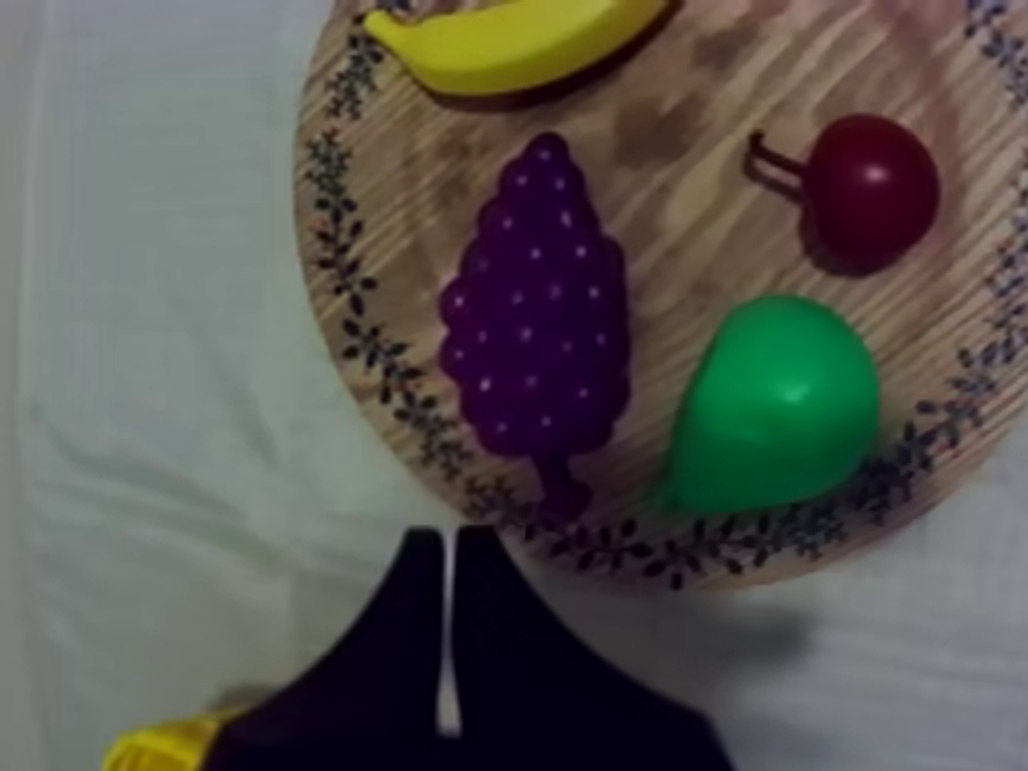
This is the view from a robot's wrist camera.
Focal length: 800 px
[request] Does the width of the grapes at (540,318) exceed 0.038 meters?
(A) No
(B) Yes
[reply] B
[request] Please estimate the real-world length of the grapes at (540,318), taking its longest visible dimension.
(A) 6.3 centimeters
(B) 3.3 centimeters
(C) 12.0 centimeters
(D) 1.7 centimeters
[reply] C
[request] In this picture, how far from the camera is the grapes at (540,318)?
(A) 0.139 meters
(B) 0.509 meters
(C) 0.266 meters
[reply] C
